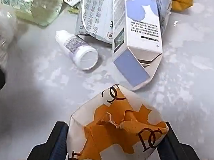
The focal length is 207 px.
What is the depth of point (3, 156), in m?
0.186
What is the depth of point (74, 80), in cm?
22.3
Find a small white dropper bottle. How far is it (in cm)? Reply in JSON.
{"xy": [78, 49], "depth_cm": 20.6}
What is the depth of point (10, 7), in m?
0.250
